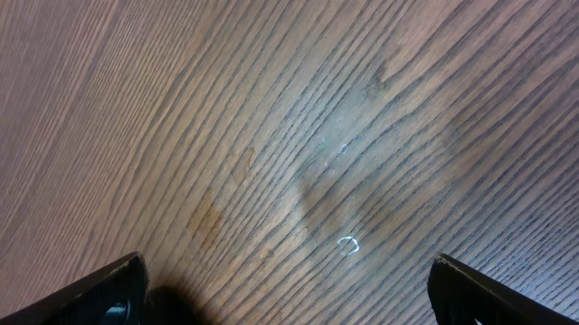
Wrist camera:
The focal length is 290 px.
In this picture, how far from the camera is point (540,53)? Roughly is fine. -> around 14 centimetres
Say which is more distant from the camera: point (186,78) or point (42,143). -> point (42,143)
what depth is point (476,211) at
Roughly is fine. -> around 15 centimetres
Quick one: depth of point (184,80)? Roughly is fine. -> around 22 centimetres
